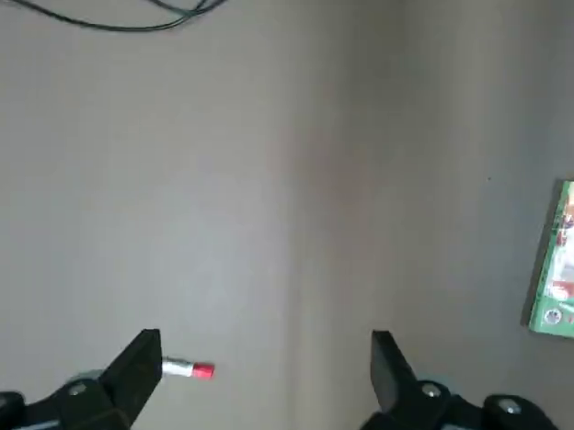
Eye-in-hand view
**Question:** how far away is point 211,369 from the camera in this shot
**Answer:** ~0.553m

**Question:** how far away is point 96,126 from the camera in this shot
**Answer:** ~0.501m

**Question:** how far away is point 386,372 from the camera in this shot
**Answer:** ~0.112m

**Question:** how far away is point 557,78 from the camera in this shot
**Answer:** ~0.513m

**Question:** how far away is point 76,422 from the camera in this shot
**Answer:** ~0.078m

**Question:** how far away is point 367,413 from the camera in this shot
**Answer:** ~0.575m

